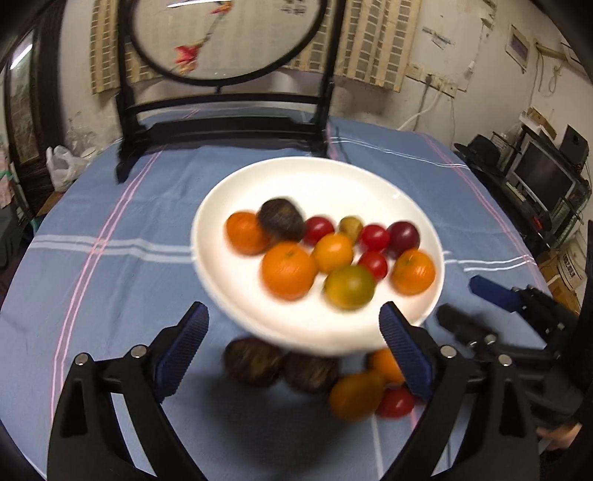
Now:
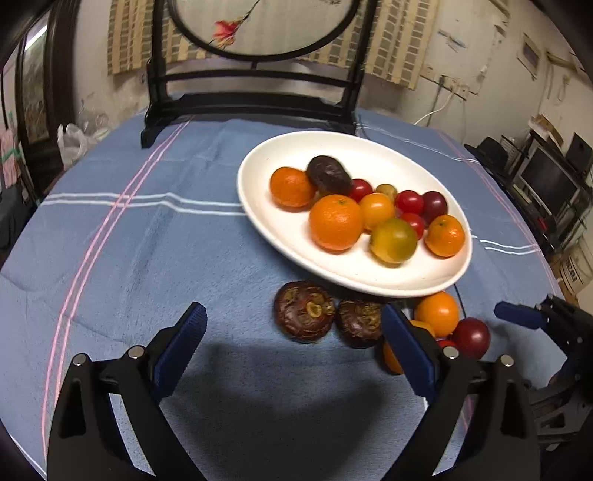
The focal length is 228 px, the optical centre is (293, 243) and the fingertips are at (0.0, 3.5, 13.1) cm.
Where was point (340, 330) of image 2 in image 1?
[288, 379]
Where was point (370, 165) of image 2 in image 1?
[341, 189]
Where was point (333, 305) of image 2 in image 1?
[279, 357]
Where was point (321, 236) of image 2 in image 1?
[272, 286]
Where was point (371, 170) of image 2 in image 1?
[341, 195]
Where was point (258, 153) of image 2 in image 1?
[217, 194]
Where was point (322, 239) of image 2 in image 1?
[273, 289]
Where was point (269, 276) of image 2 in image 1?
[224, 327]
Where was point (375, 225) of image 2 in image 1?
[331, 271]
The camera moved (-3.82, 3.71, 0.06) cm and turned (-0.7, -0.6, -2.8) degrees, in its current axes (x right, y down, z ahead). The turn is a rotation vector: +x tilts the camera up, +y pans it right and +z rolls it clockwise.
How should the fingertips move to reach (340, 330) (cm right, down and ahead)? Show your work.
Same point in image 1: (288, 379)
Lens distortion: too large to triangulate
Depth: about 13.9 cm
Right of the camera: about 3.1 cm
Down from the camera: about 5.7 cm
Offset = (right, down, depth) - fingertips = (3.1, 5.7, 13.9) - (0.0, 3.5, 13.1) = (3.1, 2.2, 0.8) cm
If I closed now, would that point be between the fingertips? no
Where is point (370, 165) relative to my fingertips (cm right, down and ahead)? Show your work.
Same point in image 1: (341, 189)
Lens distortion: too large to triangulate
Depth: about 29.3 cm
Right of the camera: about 10.9 cm
Down from the camera: about -11.0 cm
Offset = (right, down, depth) - fingertips = (10.9, -11.0, 29.3) - (0.0, 3.5, 13.1) = (10.9, -14.5, 16.2) cm
If I closed now, would that point be between the fingertips? no
